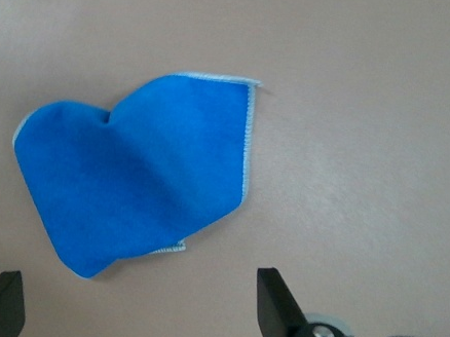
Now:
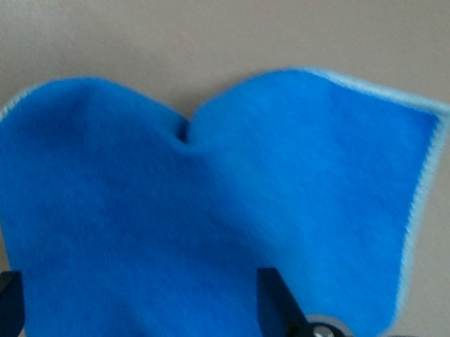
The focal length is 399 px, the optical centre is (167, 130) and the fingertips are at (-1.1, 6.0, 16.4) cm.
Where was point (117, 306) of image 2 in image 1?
[97, 218]
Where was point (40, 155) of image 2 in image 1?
[42, 148]
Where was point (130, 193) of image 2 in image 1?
[92, 157]
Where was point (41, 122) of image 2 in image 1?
[40, 130]
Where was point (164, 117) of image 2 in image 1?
[99, 113]
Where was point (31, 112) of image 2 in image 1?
[33, 126]
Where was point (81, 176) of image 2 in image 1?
[66, 154]
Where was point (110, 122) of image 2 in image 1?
[73, 121]
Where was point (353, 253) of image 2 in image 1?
[216, 166]
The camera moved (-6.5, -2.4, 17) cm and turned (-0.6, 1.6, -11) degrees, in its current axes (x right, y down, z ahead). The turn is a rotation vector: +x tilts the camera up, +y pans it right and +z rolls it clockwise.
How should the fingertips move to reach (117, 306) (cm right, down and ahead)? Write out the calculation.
Match in image 1: (97, 218)
Lens distortion: small
Without the rotation = (97, 218) rotated by (0.6, -1.6, 11) degrees = (70, 198)
Parallax in y = 198 − 306 = -108 px
Pixels from centre = 198 − 130 = 68 px
Depth = (focal length × move down − pixels from centre × move ahead) / parallax = (399 × (-2.4) − 68 × 17) / (-108) = (-957.6 − 1156) / (-108) = -2113.6 / (-108) = 19.6 cm
Right of the camera = (x − centre x) × depth / focal length = (117 − 167) × 19.6 / 399 = -2.5 cm
Down from the camera = (y − centre y) × depth / focal length = (306 − 130) × 19.6 / 399 = 8.6 cm
From the fingertips = (right, down, depth) − fingertips = (-2.5, 8.6, 19.6) − (-1.1, 6.0, 16.4) = (-1.4, 2.6, 3.2) cm
Between the fingers? no
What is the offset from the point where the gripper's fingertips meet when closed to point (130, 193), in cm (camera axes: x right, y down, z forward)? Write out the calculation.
Match in image 1: (92, 157)
Lens distortion: small
Without the rotation = (92, 157) rotated by (0.6, -1.6, 11) degrees = (77, 137)
Parallax in y = 137 − 193 = -56 px
Pixels from centre = 137 − 130 = 7 px
Depth = (focal length × move down − pixels from centre × move ahead) / parallax = (399 × (-2.4) − 7 × 17) / (-56) = (-957.6 − 119) / (-56) = -1076.6 / (-56) = 19.2 cm
Right of the camera = (x − centre x) × depth / focal length = (130 − 167) × 19.2 / 399 = -1.8 cm
Down from the camera = (y − centre y) × depth / focal length = (193 − 130) × 19.2 / 399 = 3.0 cm
From the fingertips = (right, down, depth) − fingertips = (-1.8, 3.0, 19.2) − (-1.1, 6.0, 16.4) = (-0.7, -3.0, 2.8) cm
Between the fingers? no
